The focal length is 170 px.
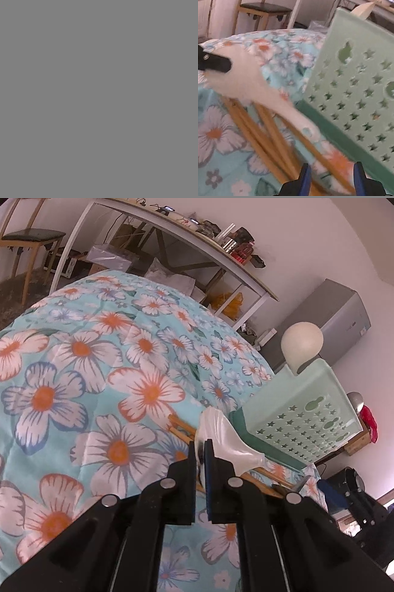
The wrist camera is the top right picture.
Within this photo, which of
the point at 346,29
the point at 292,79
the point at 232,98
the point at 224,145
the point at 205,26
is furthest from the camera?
the point at 205,26

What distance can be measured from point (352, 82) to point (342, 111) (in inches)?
1.44

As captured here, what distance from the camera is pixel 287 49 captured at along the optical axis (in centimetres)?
30.7

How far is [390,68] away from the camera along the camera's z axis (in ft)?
0.46

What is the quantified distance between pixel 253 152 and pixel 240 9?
4.446 feet

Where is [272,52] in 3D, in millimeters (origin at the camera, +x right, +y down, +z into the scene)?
(-42, -76, 276)

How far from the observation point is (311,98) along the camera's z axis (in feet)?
0.70

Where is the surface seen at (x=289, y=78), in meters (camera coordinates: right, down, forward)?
(-0.010, -0.029, 0.249)

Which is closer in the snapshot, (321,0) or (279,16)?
(279,16)

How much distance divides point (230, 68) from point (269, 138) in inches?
3.28

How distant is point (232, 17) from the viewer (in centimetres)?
133.1

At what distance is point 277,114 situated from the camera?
0.19 meters

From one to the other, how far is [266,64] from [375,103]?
164 millimetres

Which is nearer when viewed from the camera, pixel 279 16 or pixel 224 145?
pixel 224 145

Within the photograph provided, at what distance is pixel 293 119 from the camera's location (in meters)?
0.19

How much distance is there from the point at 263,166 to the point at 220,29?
4.985 ft

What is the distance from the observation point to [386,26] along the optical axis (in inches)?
63.46

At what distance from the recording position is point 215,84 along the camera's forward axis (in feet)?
0.55

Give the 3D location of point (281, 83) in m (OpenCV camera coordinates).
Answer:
(-0.019, -0.019, 0.229)

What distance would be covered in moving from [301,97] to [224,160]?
0.429 ft

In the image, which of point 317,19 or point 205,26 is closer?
point 205,26

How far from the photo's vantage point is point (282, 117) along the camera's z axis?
19.0 centimetres

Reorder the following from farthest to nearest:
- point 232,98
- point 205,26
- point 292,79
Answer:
point 205,26 → point 292,79 → point 232,98
